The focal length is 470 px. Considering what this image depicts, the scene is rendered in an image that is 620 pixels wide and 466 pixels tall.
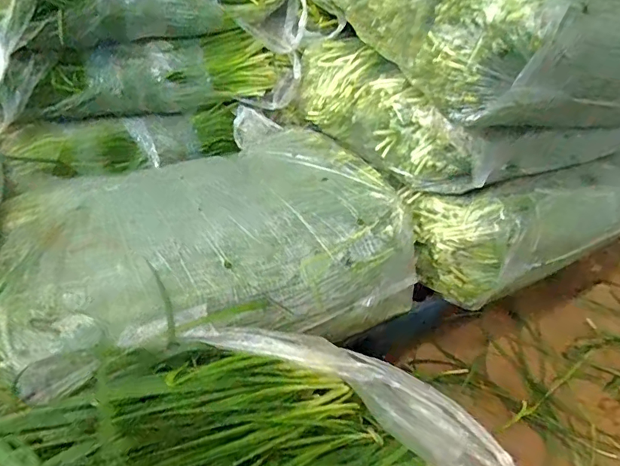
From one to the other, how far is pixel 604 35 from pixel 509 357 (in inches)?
22.20

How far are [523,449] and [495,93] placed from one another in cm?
55.2

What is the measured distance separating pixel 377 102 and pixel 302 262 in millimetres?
349

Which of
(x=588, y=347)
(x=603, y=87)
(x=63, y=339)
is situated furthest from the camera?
(x=588, y=347)

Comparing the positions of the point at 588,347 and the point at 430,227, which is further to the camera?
the point at 588,347

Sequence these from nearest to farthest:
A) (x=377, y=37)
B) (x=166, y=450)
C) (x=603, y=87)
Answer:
(x=166, y=450), (x=603, y=87), (x=377, y=37)

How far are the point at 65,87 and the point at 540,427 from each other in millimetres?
1034

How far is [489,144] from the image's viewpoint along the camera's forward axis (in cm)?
70.9

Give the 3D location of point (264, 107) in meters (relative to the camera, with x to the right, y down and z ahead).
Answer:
(-0.102, -0.284, 1.051)

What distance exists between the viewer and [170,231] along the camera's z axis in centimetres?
65.0

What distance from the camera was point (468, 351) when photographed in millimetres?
882

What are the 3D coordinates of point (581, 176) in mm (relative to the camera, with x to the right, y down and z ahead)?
(469, -98, 796)

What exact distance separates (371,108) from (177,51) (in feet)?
1.387

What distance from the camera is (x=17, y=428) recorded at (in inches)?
17.98

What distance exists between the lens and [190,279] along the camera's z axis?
0.597 metres

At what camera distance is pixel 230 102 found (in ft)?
3.378

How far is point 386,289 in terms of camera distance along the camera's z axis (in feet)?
2.242

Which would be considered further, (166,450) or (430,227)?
(430,227)

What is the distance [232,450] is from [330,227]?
0.307 metres

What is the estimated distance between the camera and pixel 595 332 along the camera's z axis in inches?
36.55

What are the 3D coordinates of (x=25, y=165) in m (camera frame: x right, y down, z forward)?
(-0.507, -0.121, 0.843)

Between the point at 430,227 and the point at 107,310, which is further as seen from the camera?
the point at 430,227

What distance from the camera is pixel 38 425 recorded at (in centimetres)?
46.4
